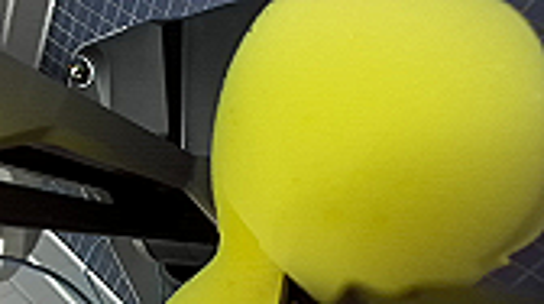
- Is the spot at pixel (212,63) nearer the camera than the spot at pixel (17,17) is? Answer yes or no.
= yes
- Is the spot at pixel (212,43) nearer the camera than the spot at pixel (108,270) is? Answer yes or no.
= yes
- Is the spot at pixel (24,33) nearer the camera than the spot at pixel (238,30) is? Answer yes or no.
= no
- What is the distance between the camera and the spot at pixel (102,279), in millimeters?
= 916
